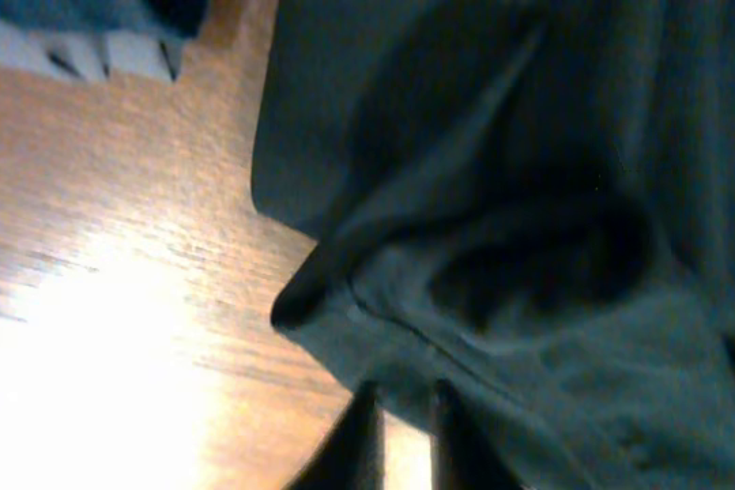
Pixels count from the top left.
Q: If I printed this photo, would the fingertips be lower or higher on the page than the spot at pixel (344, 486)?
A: Higher.
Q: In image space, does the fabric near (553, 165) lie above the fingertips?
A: Yes.
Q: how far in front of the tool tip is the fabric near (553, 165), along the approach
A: About 6.3 centimetres.
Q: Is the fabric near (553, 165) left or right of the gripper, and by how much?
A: 4.5 centimetres to the right.
